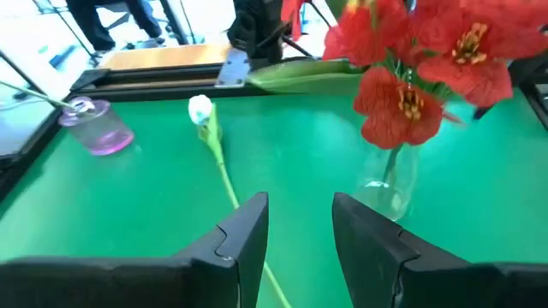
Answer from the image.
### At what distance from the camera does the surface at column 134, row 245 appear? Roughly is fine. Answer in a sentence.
The camera sees the surface at column 134, row 245 at a depth of 0.32 m.

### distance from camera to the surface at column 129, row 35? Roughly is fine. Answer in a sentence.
The range from the camera to the surface at column 129, row 35 is 2.34 m.

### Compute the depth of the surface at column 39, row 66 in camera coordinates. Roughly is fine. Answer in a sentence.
The camera is separated from the surface at column 39, row 66 by 1.64 m.

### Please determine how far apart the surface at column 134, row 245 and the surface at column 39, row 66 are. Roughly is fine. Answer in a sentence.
The 3D distance between the surface at column 134, row 245 and the surface at column 39, row 66 comes to 1.93 m.

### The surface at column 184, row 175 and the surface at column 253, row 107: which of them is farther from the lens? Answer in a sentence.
Comparing the surface at column 253, row 107 and the surface at column 184, row 175, the more distant object is the surface at column 253, row 107.

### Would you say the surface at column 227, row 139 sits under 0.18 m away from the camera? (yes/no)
No

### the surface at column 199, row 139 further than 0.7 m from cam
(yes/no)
No

